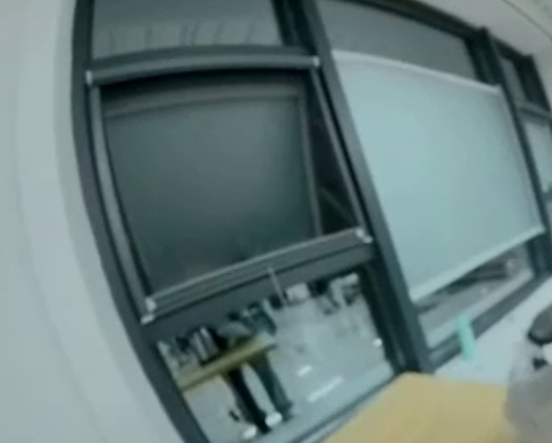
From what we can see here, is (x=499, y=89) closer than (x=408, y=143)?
No

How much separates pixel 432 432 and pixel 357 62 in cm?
155.0

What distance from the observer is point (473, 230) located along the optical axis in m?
1.366

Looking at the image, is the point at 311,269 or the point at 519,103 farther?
the point at 519,103

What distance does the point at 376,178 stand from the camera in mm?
1277

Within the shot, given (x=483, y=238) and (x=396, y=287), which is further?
(x=483, y=238)

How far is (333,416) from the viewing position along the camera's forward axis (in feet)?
3.576

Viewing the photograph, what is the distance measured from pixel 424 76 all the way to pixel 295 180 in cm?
96.9

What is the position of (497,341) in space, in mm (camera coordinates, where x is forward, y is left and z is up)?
(1081, -1035, -551)

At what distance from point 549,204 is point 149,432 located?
2.571m

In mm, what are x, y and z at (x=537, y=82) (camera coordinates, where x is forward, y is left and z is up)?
(1886, -1978, 1370)

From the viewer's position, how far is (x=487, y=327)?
48.36 inches

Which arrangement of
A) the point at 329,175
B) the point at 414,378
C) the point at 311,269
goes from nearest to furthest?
the point at 414,378 < the point at 311,269 < the point at 329,175

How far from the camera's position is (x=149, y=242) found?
3.719 feet

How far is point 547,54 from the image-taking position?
70.75 inches

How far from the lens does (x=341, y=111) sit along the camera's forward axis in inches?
47.81

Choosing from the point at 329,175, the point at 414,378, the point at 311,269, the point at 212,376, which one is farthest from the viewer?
the point at 212,376

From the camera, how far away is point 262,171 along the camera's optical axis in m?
1.296

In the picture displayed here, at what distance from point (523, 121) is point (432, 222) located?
4.037 ft

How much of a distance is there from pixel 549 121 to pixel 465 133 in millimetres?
1162

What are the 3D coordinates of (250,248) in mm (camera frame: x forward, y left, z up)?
(1224, 99, -100)

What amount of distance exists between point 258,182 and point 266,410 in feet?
4.642

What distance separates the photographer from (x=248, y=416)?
1694mm
